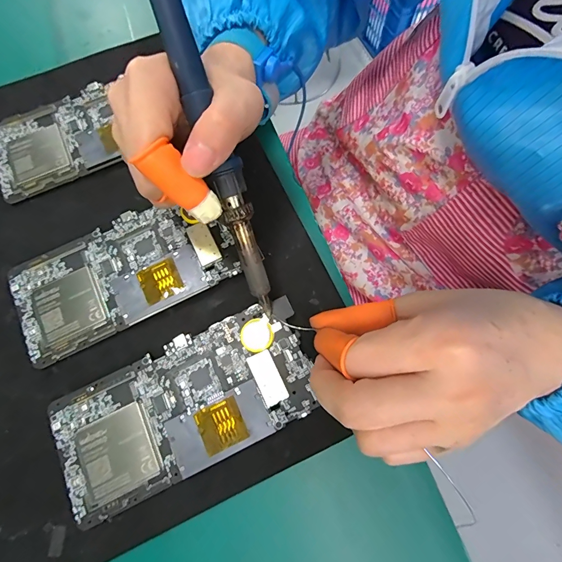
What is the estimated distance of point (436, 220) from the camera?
12.14 inches

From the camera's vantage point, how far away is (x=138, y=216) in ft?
0.797

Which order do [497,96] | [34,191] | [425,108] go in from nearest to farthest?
[497,96]
[34,191]
[425,108]

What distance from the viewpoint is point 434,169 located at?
29.1cm

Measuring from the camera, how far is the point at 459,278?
327 mm

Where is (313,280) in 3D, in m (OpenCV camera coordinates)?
(0.022, 0.000, 0.237)

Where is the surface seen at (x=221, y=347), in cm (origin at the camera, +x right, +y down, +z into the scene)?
(-3.7, 4.1, 21.6)

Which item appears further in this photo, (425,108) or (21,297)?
(425,108)

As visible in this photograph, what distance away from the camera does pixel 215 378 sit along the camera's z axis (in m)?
0.210

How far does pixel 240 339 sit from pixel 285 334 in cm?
2.8

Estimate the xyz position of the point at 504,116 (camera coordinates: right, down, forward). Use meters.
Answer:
(0.123, -0.091, 0.193)

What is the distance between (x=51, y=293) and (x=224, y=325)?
0.114 m

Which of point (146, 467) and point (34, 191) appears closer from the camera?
point (146, 467)

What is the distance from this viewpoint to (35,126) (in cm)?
26.7

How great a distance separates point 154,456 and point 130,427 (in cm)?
2.2

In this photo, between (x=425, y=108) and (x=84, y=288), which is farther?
(x=425, y=108)

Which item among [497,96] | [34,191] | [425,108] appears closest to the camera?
[497,96]

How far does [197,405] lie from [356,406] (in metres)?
0.102

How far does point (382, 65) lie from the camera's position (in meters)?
0.360

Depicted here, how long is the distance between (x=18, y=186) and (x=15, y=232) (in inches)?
1.30

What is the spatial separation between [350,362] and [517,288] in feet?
0.704

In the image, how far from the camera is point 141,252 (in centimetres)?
23.6

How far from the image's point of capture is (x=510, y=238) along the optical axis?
274mm
